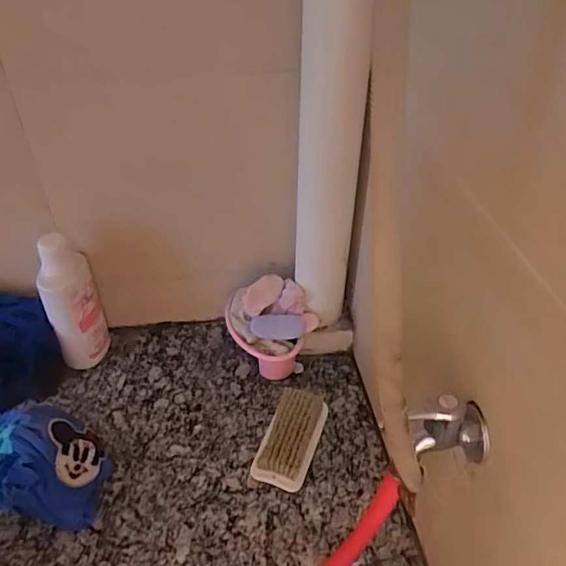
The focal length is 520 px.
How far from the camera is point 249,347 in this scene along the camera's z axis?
0.734 metres

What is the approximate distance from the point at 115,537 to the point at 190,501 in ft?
0.298

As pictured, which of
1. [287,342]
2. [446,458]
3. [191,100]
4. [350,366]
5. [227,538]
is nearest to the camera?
[446,458]

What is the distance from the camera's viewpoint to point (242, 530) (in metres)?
0.605

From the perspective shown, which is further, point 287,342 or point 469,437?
point 287,342

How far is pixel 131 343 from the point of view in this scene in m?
0.818

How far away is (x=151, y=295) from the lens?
0.799 metres

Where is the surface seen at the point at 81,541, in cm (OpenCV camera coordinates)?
(-22.9, 29.4, 59.0)

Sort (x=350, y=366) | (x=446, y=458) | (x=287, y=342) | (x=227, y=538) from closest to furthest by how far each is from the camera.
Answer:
(x=446, y=458) < (x=227, y=538) < (x=287, y=342) < (x=350, y=366)

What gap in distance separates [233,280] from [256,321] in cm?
9.2

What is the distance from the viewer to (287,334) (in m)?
0.731

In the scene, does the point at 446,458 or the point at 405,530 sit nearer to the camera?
the point at 446,458

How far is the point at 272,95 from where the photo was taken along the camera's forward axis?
2.061 ft

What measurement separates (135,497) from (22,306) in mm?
305

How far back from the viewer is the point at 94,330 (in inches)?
29.70

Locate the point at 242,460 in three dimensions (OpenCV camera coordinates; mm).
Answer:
(-52, 230, 672)

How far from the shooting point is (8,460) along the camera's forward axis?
1.903 ft

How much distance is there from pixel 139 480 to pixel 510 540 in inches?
17.09

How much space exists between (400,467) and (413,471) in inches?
0.51

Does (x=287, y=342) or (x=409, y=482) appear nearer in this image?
(x=409, y=482)

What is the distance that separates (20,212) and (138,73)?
240mm

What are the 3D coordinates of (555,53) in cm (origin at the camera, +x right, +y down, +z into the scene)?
(16.6, -13.9, 31.6)

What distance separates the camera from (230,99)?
0.640 m
